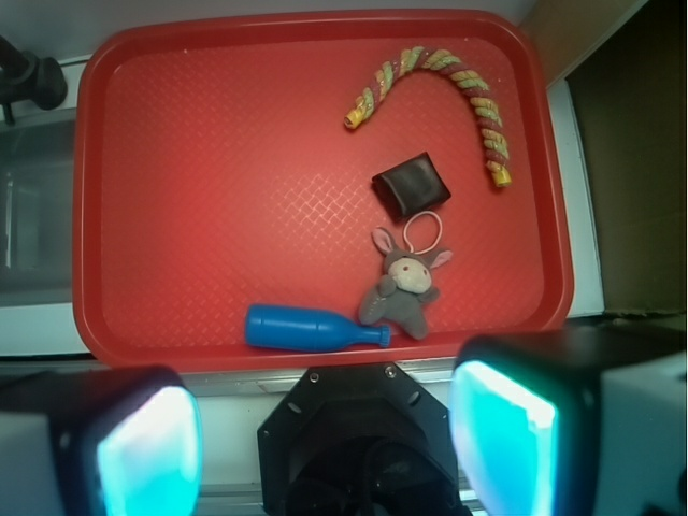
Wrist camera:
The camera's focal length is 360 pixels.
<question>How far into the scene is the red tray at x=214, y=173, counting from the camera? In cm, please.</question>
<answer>30.1 centimeters</answer>
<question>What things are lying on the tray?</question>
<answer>A twisted rope, a small dark item, a grey plush animal and a blue bottle are on the tray.</answer>
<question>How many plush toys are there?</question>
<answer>One plush toy</answer>
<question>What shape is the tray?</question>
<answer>A rectangle with rounded corners</answer>
